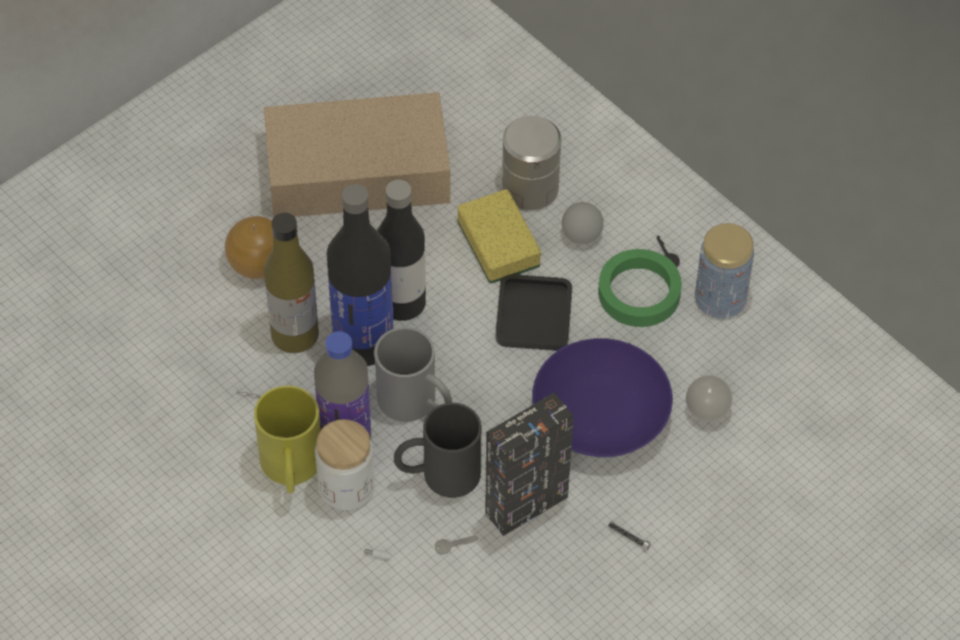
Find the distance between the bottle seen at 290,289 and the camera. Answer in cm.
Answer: 305 centimeters
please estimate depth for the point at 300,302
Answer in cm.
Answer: 308 centimeters
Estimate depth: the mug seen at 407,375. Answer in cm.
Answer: 303 centimeters
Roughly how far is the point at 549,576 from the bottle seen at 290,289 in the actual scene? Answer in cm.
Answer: 46 centimeters
